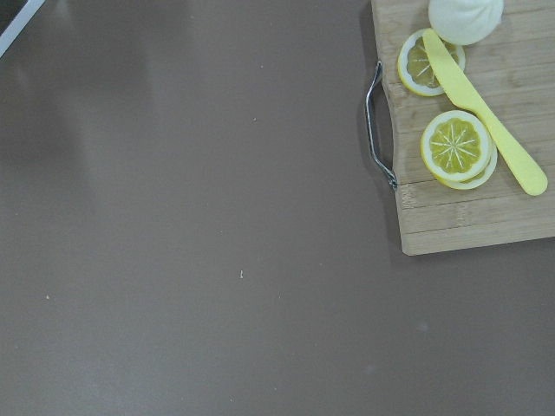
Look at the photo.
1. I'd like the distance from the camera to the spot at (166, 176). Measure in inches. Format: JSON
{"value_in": 15.0}
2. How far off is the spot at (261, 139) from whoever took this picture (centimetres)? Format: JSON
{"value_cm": 37.8}
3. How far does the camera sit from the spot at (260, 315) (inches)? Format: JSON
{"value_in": 15.2}
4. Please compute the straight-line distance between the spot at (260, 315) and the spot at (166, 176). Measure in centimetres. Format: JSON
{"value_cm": 16.0}
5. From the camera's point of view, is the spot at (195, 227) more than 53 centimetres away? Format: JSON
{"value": false}
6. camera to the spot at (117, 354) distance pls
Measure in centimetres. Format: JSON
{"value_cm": 38.9}
